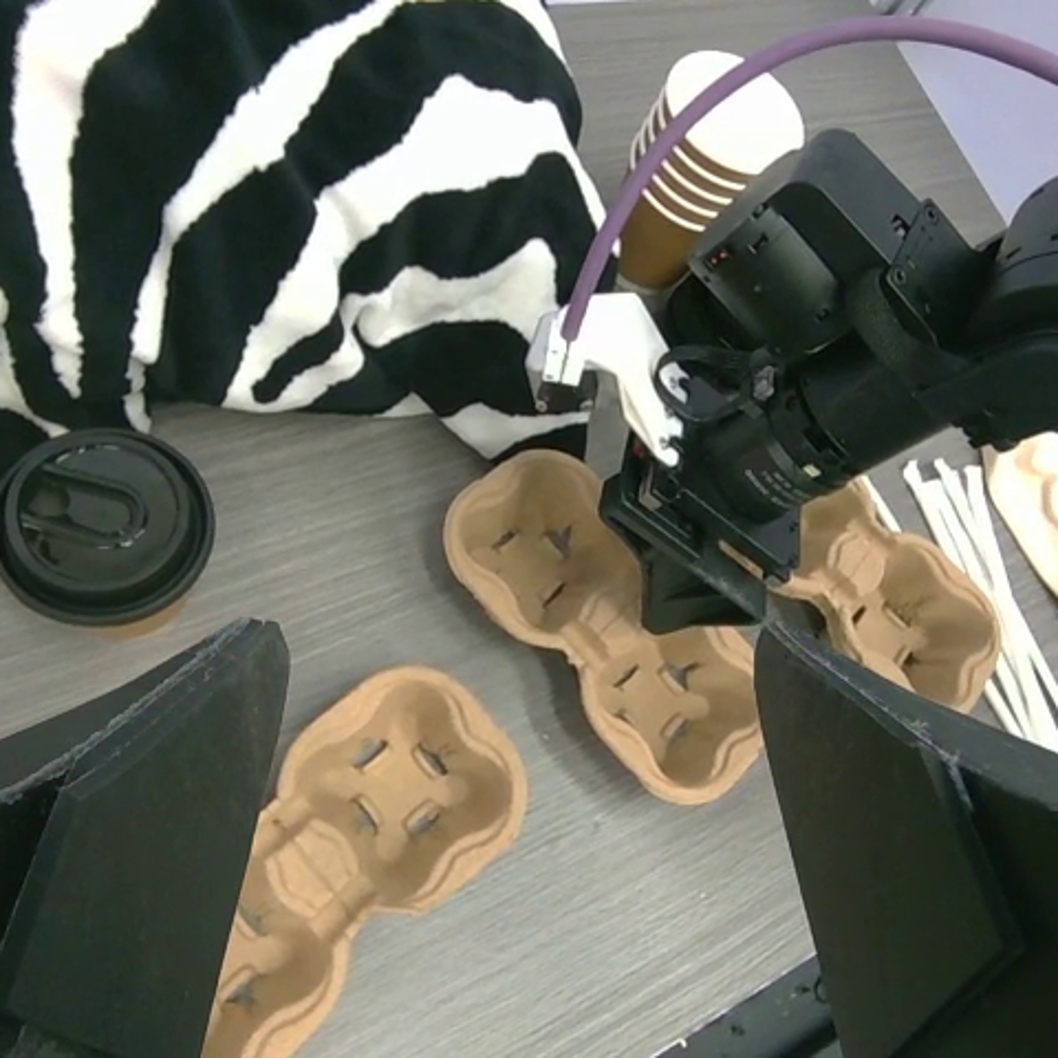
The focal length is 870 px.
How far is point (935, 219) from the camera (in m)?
0.30
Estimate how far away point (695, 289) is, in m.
0.56
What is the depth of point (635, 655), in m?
0.50
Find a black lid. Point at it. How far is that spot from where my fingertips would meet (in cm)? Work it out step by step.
Where the fingertips would meet: at (518, 640), depth ≈ 14.9 cm
Black lid: at (102, 516), depth ≈ 35.8 cm
Ahead = object depth - fingertip depth = 35.8 - 14.9 = 20.9 cm
Right of the fingertips ≈ -17.8 cm
Down from the fingertips ≈ -2.5 cm
Total distance = √(ahead² + right² + down²) = √(20.9² + (-17.8)² + (-2.5)²) = 27.6 cm
